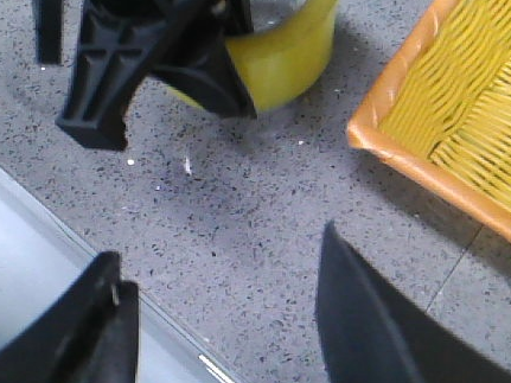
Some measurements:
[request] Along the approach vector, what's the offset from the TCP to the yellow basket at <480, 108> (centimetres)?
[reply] 22 centimetres
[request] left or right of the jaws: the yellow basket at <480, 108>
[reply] Right
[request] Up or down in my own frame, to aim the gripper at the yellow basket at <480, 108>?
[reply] Down
